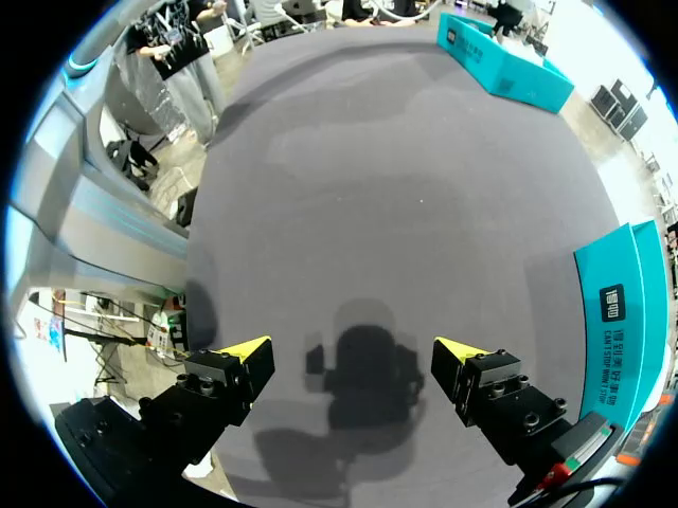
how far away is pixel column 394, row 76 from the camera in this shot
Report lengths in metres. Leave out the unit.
0.370
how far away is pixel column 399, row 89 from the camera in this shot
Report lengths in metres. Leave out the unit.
0.354
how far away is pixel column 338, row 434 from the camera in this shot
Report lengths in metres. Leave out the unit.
0.213
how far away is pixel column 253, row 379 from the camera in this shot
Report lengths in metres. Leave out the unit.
0.080
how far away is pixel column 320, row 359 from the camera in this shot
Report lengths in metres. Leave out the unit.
0.240
